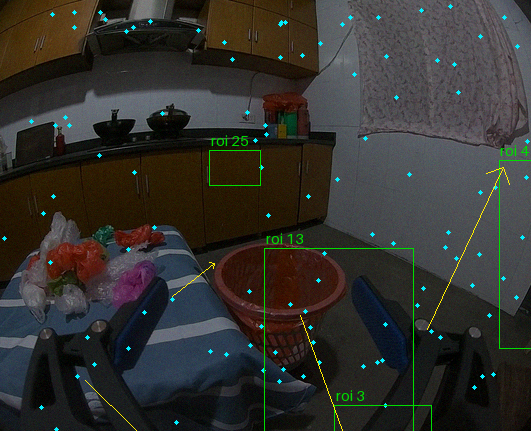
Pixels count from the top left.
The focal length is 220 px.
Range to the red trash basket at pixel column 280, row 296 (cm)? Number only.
62.0
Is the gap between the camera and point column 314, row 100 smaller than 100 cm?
No.
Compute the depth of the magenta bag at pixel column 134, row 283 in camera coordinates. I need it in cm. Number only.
32.4
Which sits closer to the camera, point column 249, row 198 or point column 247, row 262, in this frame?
point column 247, row 262
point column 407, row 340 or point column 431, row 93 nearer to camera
point column 407, row 340
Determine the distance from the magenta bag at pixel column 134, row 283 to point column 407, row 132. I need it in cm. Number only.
172.5
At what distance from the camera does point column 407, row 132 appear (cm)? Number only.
127.1
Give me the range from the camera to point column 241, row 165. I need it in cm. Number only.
146.6
